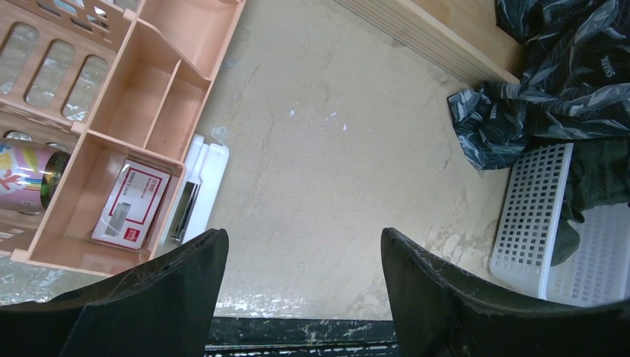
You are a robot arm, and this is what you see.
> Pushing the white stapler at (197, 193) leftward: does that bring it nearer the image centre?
no
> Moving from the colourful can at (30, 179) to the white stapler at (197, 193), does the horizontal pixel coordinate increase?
yes
